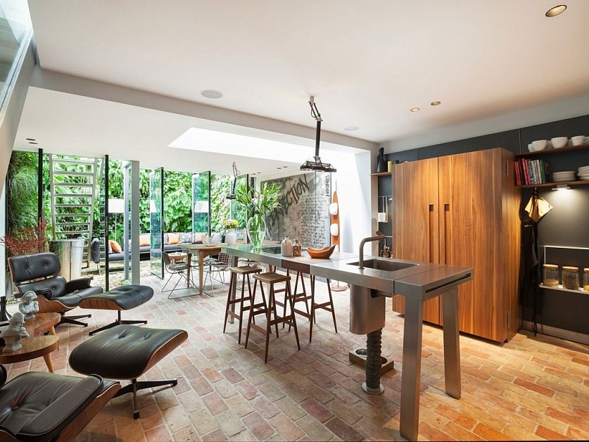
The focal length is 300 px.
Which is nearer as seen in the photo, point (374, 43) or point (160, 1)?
point (160, 1)

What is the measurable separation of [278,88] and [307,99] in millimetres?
431

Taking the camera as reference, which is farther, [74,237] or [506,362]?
[74,237]

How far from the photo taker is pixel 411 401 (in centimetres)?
187

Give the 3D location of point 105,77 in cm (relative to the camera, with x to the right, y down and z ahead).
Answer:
(-176, -134, 279)

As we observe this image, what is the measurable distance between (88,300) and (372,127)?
169 inches

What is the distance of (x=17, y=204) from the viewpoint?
17.1 ft

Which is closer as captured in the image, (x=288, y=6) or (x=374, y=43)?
(x=288, y=6)

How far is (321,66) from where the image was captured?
8.50ft

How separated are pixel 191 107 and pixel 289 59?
1467 millimetres

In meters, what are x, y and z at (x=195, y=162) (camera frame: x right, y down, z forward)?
(-2.07, -1.24, 6.28)

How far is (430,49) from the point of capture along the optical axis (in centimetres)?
231

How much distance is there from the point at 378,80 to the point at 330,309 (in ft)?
8.59

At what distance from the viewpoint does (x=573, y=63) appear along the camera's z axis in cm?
251

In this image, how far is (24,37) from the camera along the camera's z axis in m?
2.42

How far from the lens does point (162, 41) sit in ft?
7.31

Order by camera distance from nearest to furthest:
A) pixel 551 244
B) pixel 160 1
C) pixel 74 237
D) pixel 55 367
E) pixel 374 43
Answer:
pixel 160 1 < pixel 374 43 < pixel 55 367 < pixel 551 244 < pixel 74 237

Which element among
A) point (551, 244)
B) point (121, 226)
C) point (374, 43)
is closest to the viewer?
point (374, 43)

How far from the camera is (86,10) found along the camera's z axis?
1909 millimetres

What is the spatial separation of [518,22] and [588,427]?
9.14 feet

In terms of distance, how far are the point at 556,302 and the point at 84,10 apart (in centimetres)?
527

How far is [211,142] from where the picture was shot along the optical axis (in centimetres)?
540

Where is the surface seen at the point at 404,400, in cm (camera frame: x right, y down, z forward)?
(71, 116, 190)
